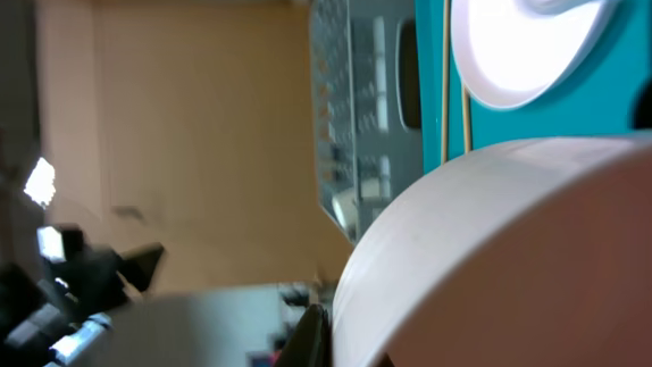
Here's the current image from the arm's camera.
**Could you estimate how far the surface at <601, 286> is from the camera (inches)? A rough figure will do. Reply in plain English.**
Maybe 4 inches.

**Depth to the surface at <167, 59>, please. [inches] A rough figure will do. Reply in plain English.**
It's about 40 inches away.

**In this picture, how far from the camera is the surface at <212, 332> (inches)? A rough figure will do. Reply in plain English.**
Around 118 inches.

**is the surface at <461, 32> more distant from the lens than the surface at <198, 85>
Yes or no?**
No

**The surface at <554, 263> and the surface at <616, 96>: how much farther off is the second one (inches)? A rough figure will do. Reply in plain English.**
About 5 inches further away.

